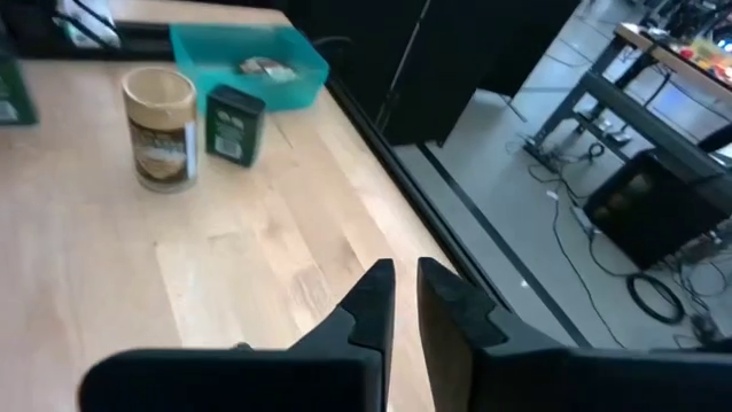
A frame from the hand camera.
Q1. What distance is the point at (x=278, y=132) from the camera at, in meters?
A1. ~0.504 m

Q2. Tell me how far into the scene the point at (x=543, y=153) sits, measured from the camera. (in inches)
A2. ~96.4 in

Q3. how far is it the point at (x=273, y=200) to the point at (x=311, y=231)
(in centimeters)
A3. ~5.8 cm

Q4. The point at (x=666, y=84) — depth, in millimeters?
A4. ~2492 mm

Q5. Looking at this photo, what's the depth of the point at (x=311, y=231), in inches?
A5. ~16.3 in

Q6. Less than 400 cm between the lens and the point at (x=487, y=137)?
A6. Yes

